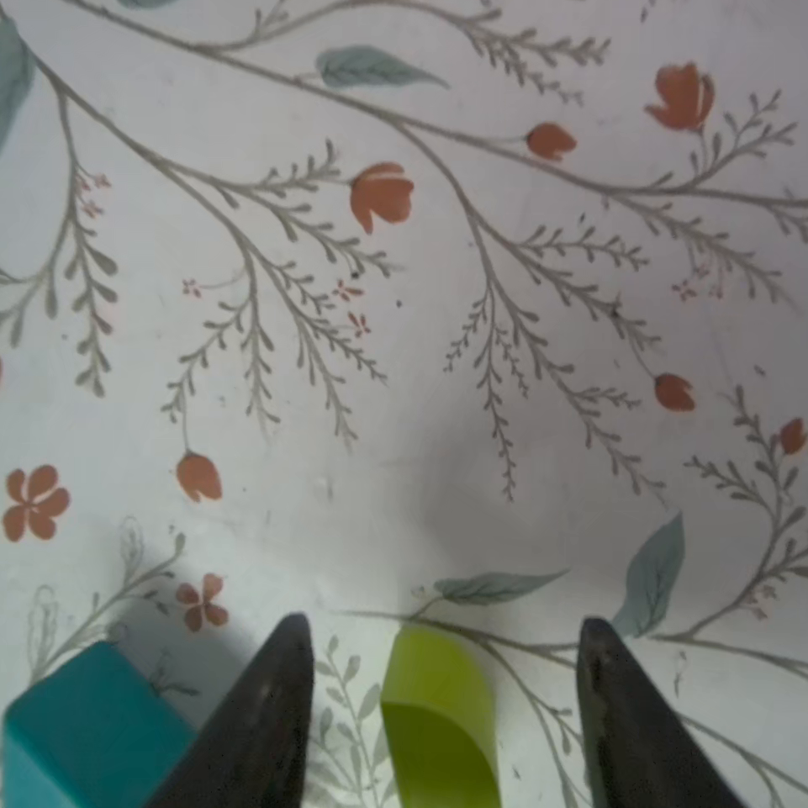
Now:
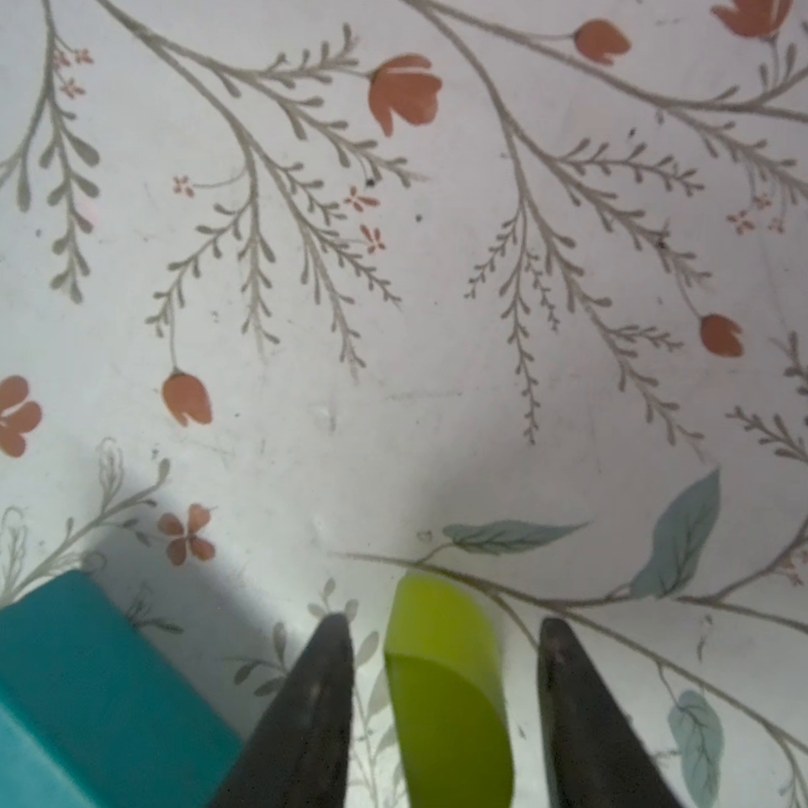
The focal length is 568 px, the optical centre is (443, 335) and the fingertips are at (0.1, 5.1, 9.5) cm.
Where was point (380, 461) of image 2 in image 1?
[374, 524]
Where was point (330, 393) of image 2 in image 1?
[327, 465]
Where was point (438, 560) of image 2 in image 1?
[431, 613]
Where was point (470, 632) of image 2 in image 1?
[462, 680]
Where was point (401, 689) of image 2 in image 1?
[399, 737]
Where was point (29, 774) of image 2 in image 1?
out of view
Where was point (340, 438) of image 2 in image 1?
[337, 505]
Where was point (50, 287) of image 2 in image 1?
[76, 384]
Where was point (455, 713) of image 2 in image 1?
[450, 759]
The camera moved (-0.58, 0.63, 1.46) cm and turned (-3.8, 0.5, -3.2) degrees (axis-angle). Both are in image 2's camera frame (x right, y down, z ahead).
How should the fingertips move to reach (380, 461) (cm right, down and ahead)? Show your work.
In image 1: (374, 524)
Lens distortion: small
Corrected for the turn = (374, 524) rotated by (3.8, -0.5, 3.2) degrees = (361, 479)
Shift in x = 361 − 380 = -19 px
Pixels from centre = 361 − 443 = -82 px
Depth = (focal length × move right − pixels from centre × move ahead) ÷ shift = (568 × (-0.58) − (-82) × 1.46) ÷ (-19) = (-329.44 − (-119.72)) ÷ (-19) = -209.72 ÷ (-19) = 11.0 cm
Right of the camera = (x − centre x) × depth ÷ focal length = (380 − 443) × 11.0 ÷ 568 = -1.2 cm
Down from the camera = (y − centre y) × depth ÷ focal length = (461 − 335) × 11.0 ÷ 568 = 2.4 cm
Offset = (right, down, depth) − fingertips = (-1.2, 2.4, 11.0) − (0.1, 5.1, 9.5) = (-1.3, -2.7, 1.5) cm
Between the fingers? no
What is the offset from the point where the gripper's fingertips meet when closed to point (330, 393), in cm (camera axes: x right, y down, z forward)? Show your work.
In image 1: (327, 465)
Lens distortion: small, but non-square pixels can throw off triangulation
Depth ≈ 11.8 cm
Right of the camera = (x − centre x) × depth ÷ focal length = (330 − 443) × 11.8 ÷ 568 = -2.3 cm
Down from the camera = (y − centre y) × depth ÷ focal length = (393 − 335) × 11.8 ÷ 568 = 1.2 cm
Offset = (right, down, depth) − fingertips = (-2.3, 1.2, 11.8) − (0.1, 5.1, 9.5) = (-2.4, -3.9, 2.3) cm
Between the fingers? no
